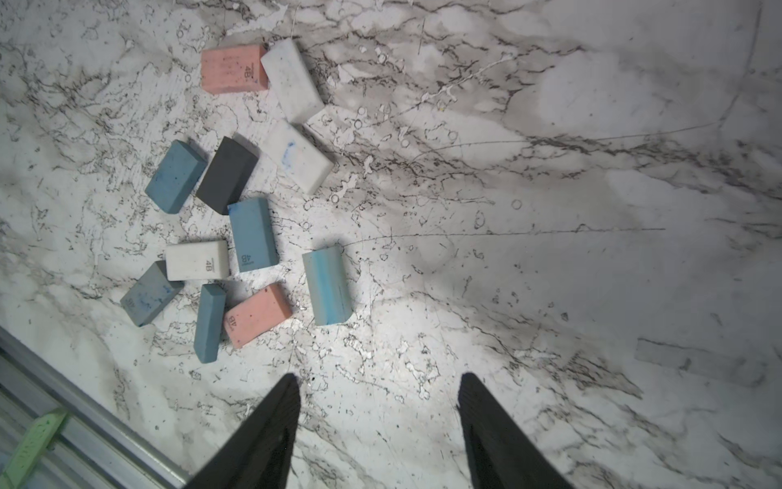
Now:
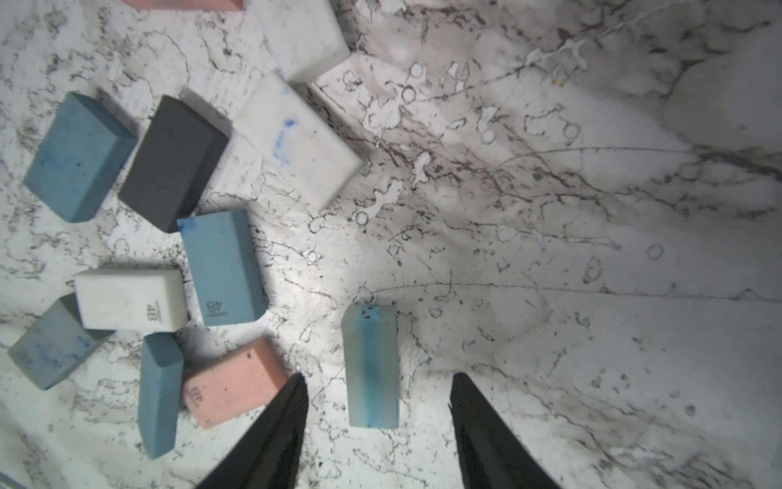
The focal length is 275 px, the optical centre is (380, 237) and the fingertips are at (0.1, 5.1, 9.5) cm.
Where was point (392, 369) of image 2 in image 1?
[336, 281]
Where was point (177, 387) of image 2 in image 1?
[221, 315]
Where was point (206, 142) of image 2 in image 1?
[245, 159]
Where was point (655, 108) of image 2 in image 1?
[499, 118]
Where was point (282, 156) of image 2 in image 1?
[287, 163]
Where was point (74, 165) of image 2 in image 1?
[173, 179]
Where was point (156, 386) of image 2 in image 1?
[209, 309]
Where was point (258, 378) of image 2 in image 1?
[271, 305]
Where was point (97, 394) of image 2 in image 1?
[168, 334]
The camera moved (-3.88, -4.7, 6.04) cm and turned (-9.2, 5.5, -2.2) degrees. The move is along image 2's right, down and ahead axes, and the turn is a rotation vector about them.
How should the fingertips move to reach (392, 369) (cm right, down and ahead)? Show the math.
Match in image 1: (336, 281)
Lens distortion: small
Corrected for the turn = (336, 281) rotated by (9.2, -5.5, 2.2) degrees = (308, 235)
Shift in y = 235 − 369 = -134 px
Pixels from centre = 235 − 237 = -2 px
Depth = (focal length × move down − pixels from centre × move ahead) / shift = (275 × (-4.7) − (-2) × 6.04) / (-134) = (-1292.5 − (-12.08)) / (-134) = -1280.42 / (-134) = 9.6 cm
Right of the camera ≈ 0.4 cm
Down from the camera ≈ 4.3 cm
From the fingertips = (right, down, depth) − fingertips = (0.4, 4.3, 9.6) − (0.1, 5.1, 9.5) = (0.3, -0.8, 0.1) cm
Would closing now pinch that exact spot? yes
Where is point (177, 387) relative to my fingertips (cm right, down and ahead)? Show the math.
Match in image 1: (221, 315)
Lens distortion: small
Corrected for the turn = (221, 315) rotated by (9.2, -5.5, 2.2) degrees = (187, 266)
Shift in y = 266 − 387 = -121 px
Pixels from centre = 266 − 237 = 29 px
Depth = (focal length × move down − pixels from centre × move ahead) / shift = (275 × (-4.7) − 29 × 6.04) / (-121) = (-1292.5 − 175.16) / (-121) = -1467.66 / (-121) = 12.1 cm
Right of the camera ≈ -9.0 cm
Down from the camera ≈ 6.2 cm
From the fingertips = (right, down, depth) − fingertips = (-9.0, 6.2, 12.1) − (0.1, 5.1, 9.5) = (-9.1, 1.1, 2.6) cm
Would closing now pinch that exact spot? no
